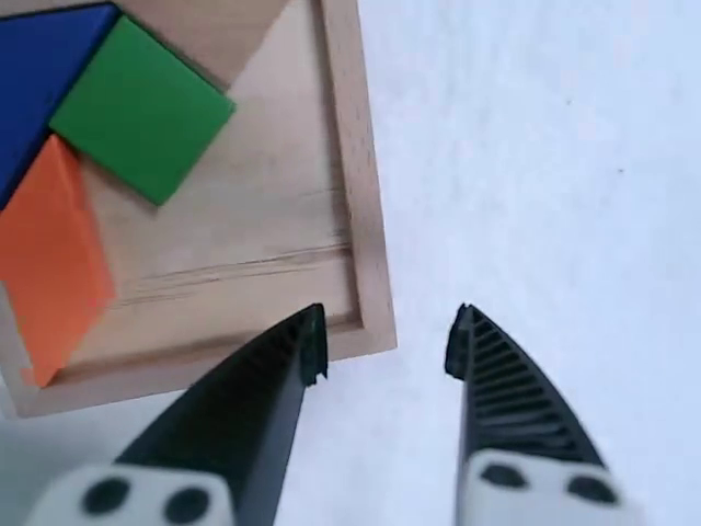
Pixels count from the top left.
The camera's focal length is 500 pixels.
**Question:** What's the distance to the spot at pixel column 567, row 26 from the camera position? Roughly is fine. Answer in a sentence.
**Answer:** The spot at pixel column 567, row 26 appears at a camera distance of 16 centimeters.

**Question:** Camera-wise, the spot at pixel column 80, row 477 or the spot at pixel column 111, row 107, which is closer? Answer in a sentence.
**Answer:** Of the spot at pixel column 80, row 477 and the spot at pixel column 111, row 107, nearest the camera position is the spot at pixel column 80, row 477.

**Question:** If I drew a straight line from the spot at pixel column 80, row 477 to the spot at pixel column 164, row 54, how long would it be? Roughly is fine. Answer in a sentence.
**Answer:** From the spot at pixel column 80, row 477 to the spot at pixel column 164, row 54 it is 11 centimeters.

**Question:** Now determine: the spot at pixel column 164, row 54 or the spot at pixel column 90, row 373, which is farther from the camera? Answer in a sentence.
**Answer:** Comparing the spot at pixel column 164, row 54 with the spot at pixel column 90, row 373, the object at greater depth is the spot at pixel column 90, row 373.

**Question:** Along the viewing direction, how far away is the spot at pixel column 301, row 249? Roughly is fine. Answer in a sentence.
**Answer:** The range from the camera to the spot at pixel column 301, row 249 is 16 centimeters.

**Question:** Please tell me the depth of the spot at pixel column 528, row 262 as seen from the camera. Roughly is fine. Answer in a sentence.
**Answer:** The range from the camera to the spot at pixel column 528, row 262 is 17 centimeters.

